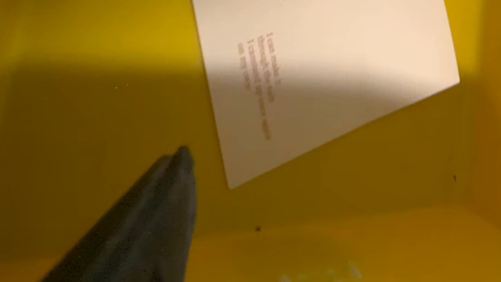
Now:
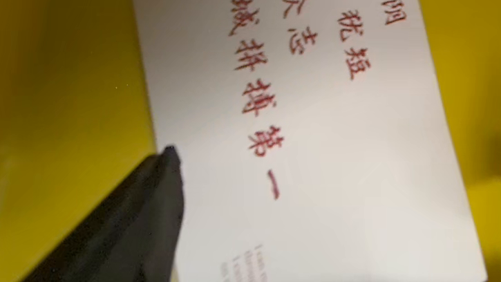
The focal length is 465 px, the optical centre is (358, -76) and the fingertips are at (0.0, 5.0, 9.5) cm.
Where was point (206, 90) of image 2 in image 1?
out of view
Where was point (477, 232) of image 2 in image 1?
[454, 46]
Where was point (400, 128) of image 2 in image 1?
out of view
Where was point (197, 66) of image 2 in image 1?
out of view
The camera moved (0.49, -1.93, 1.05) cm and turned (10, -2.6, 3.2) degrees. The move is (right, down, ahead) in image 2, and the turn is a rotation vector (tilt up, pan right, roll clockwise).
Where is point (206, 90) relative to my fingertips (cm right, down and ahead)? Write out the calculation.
Same point in image 1: out of view, so can't triangulate
Depth ≈ 14.0 cm
Right of the camera ≈ -4.6 cm
Down from the camera ≈ 4.7 cm
From the fingertips = (right, down, depth) − fingertips = (-4.6, 4.7, 14.0) − (0.0, 5.0, 9.5) = (-4.6, -0.3, 4.5) cm
Is that point where the fingertips would close? no
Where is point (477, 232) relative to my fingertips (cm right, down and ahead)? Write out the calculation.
Same point in image 1: (454, 46)
Lens distortion: small, but non-square pixels can throw off triangulation
Depth ≈ 16.6 cm
Right of the camera ≈ 4.3 cm
Down from the camera ≈ 10.3 cm
From the fingertips = (right, down, depth) − fingertips = (4.3, 10.3, 16.6) − (0.0, 5.0, 9.5) = (4.3, 5.3, 7.1) cm
Is that point where the fingertips would close? no
